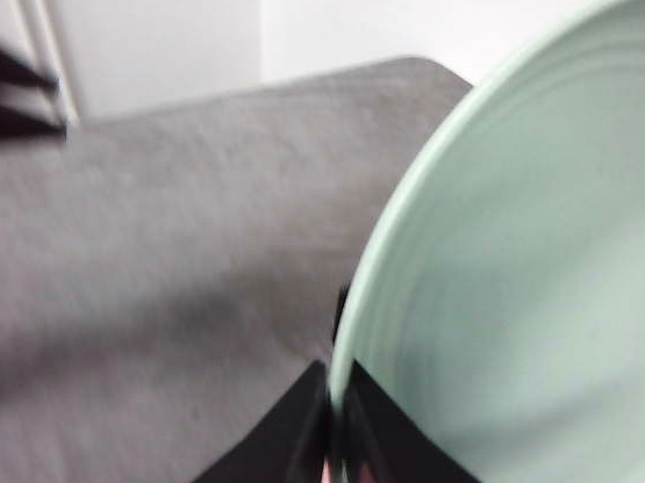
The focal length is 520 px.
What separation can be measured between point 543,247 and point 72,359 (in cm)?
43.3

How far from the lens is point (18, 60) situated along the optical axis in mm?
212

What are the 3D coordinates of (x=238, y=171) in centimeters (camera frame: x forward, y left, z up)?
(68.6, 10.9, 9.2)

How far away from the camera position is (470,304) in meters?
0.152

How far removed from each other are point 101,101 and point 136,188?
2.994 feet

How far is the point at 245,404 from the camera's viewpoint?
17.52 inches

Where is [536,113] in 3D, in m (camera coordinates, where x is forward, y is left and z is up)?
(0.131, -0.053, 0.032)

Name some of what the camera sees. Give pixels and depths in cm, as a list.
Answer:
- pale green plate (545,312): 17.4 cm

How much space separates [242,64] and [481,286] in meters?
1.491

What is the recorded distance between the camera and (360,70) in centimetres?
92.9

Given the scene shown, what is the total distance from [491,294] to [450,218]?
36 millimetres

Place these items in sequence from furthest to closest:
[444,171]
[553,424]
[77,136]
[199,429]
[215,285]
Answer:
[77,136], [215,285], [199,429], [553,424], [444,171]

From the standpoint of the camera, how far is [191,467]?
0.404m

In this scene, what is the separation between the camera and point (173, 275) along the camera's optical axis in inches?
21.48

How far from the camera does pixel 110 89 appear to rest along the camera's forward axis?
4.642 feet

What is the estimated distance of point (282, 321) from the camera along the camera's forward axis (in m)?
0.513

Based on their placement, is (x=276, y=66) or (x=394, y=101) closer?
(x=394, y=101)

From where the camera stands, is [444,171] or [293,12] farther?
[293,12]
